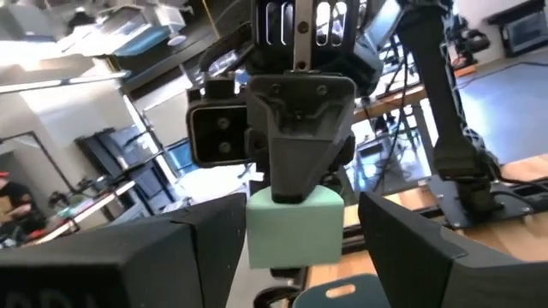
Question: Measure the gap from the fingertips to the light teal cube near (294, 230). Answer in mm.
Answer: About 11 mm.

